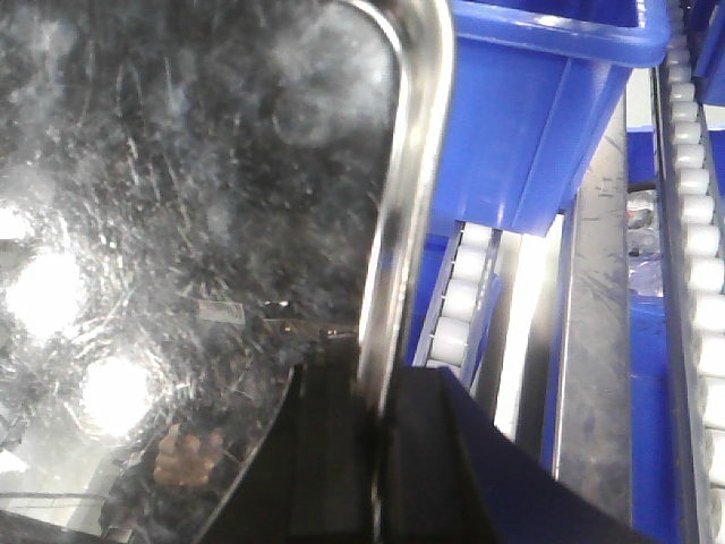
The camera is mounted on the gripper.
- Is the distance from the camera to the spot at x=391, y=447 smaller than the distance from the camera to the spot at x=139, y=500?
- yes
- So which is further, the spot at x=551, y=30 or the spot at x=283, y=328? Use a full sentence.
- Out of the spot at x=551, y=30 and the spot at x=283, y=328, the one further from the camera is the spot at x=551, y=30.
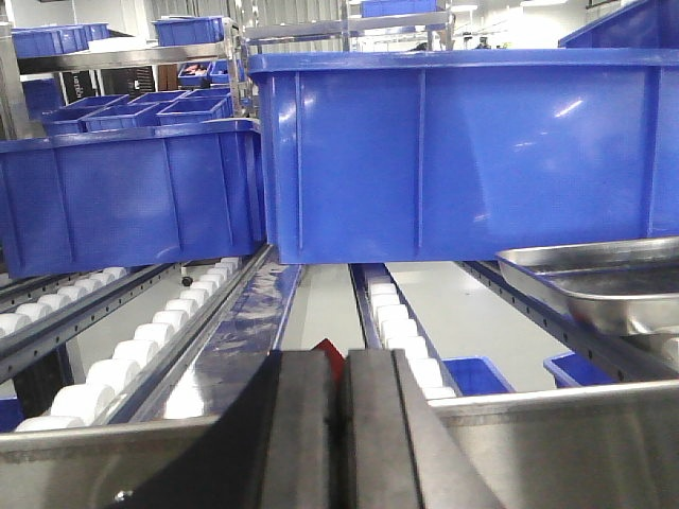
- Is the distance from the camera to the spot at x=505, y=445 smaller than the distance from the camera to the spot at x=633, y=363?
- yes
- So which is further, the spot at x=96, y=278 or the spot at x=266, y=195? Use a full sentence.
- Out of the spot at x=96, y=278 and the spot at x=266, y=195, the one further from the camera is the spot at x=96, y=278.
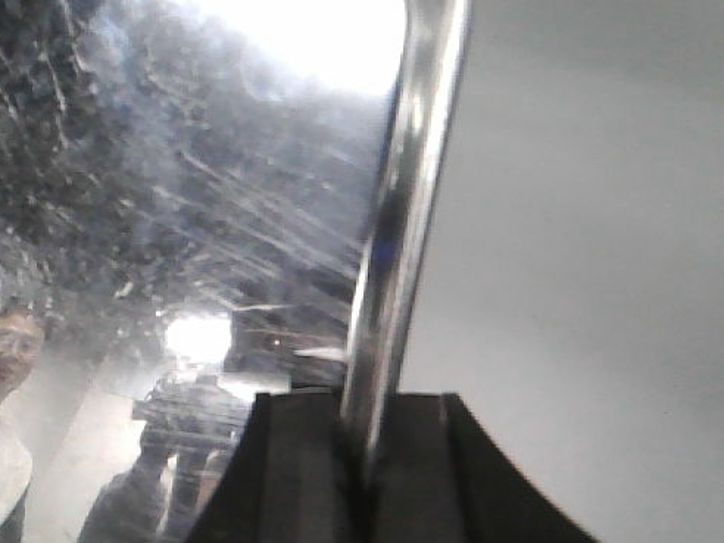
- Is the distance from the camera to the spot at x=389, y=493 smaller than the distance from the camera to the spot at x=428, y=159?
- yes
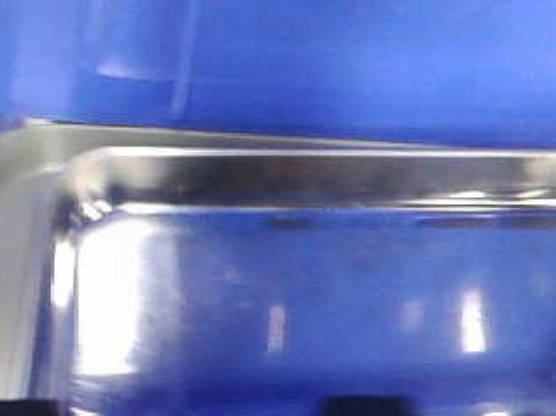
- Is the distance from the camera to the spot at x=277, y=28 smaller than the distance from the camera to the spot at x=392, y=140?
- yes
